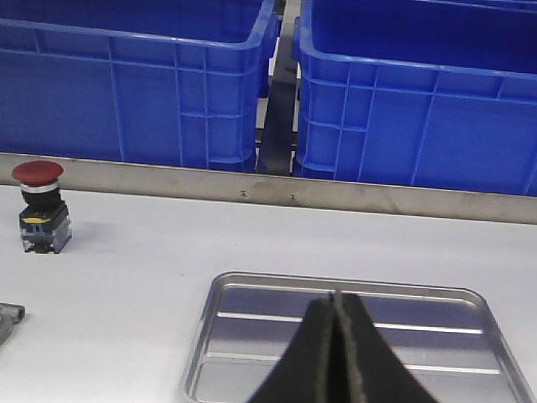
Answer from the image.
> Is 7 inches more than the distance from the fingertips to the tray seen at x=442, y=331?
No.
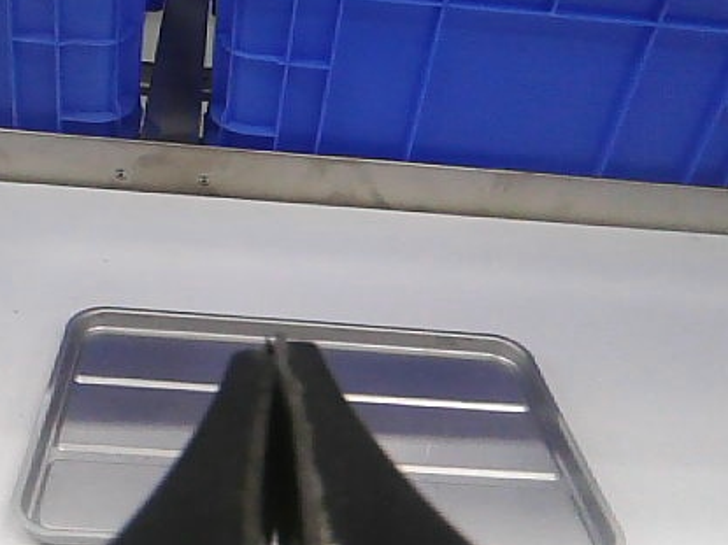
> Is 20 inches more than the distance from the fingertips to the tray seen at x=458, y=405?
Yes.
